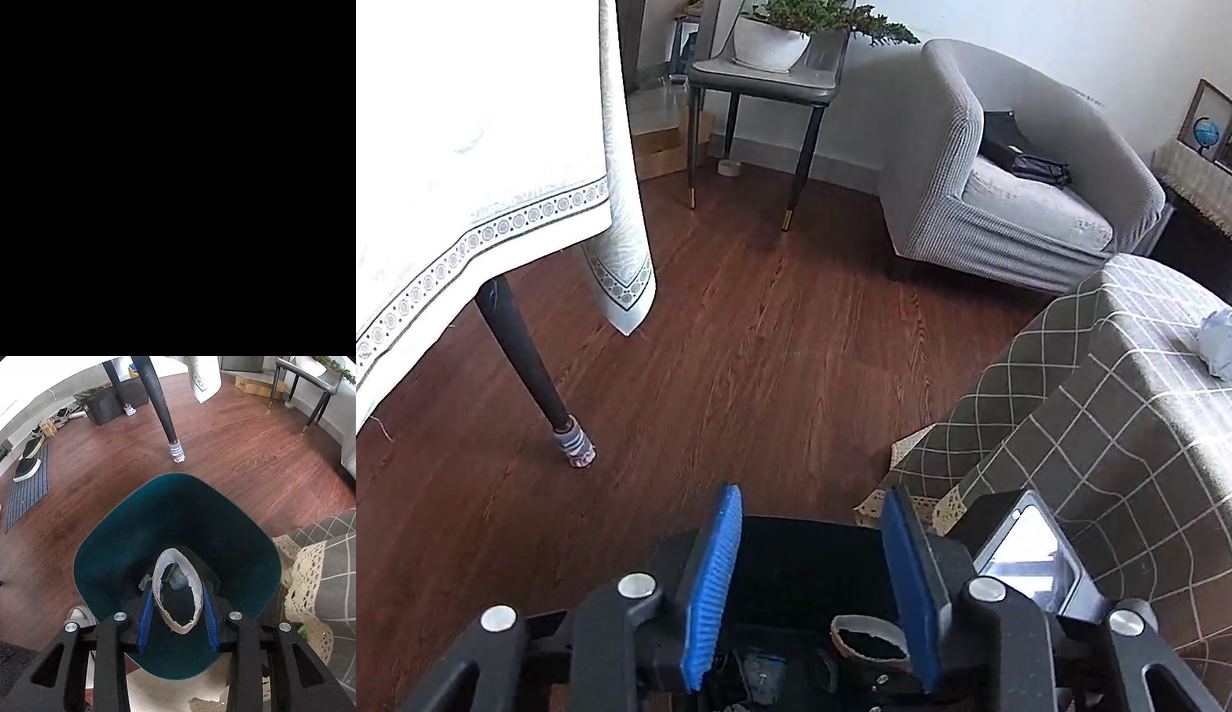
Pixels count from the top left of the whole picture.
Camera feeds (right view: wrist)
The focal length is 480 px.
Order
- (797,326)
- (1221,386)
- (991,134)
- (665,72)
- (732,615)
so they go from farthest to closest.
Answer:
(665,72) > (991,134) > (797,326) > (732,615) > (1221,386)

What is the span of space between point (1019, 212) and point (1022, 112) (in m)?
0.561

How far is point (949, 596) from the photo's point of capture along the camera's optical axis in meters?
0.077

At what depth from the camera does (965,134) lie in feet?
3.022

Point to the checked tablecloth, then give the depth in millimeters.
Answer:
(1169, 483), 218 millimeters

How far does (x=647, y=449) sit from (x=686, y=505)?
0.395 ft

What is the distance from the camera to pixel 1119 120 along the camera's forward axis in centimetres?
132.2

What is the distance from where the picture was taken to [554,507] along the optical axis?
25.21 inches

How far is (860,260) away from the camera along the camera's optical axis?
133.4 cm

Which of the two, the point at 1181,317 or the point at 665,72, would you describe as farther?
the point at 665,72

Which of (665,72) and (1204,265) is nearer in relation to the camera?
(1204,265)

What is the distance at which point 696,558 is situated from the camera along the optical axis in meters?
0.090

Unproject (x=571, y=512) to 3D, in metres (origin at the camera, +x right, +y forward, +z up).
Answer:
(-0.336, 0.642, -0.231)

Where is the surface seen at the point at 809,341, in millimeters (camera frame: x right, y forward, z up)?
(33, 1027, 30)

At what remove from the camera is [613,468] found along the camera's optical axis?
71.5 cm

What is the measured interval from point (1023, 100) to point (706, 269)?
3.821ft

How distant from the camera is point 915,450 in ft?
1.907

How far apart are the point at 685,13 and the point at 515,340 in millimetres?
2904
